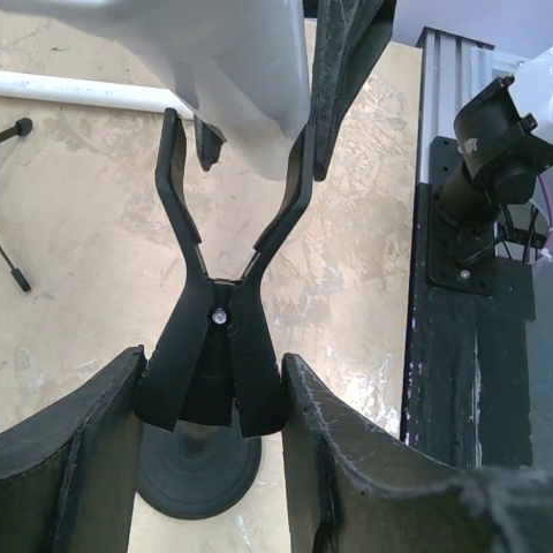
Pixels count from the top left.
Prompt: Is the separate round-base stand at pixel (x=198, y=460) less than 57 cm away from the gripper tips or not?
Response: Yes

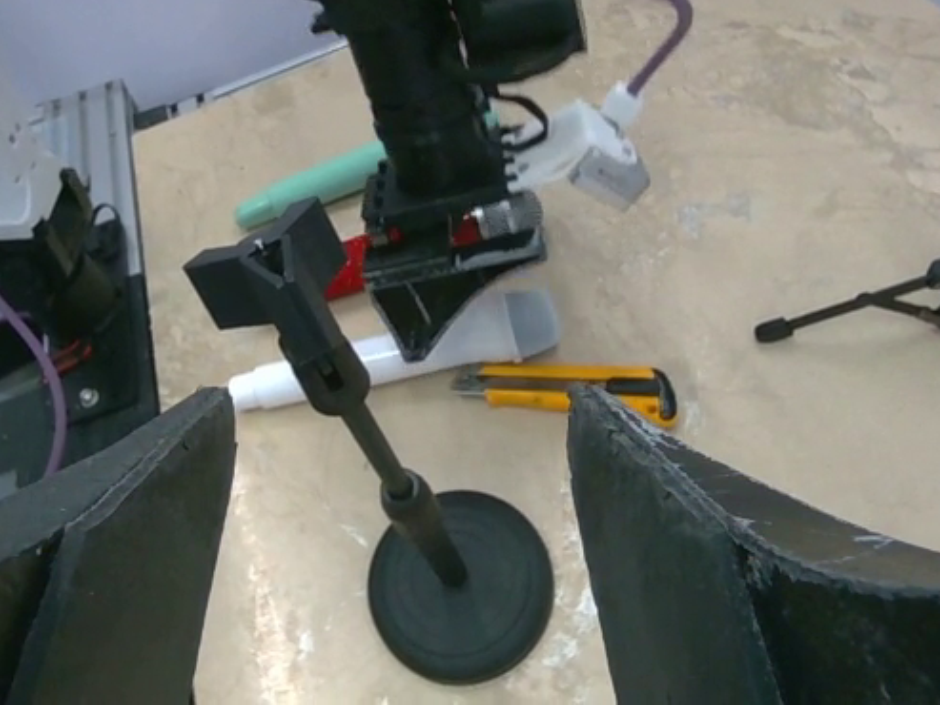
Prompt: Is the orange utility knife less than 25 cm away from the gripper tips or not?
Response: No

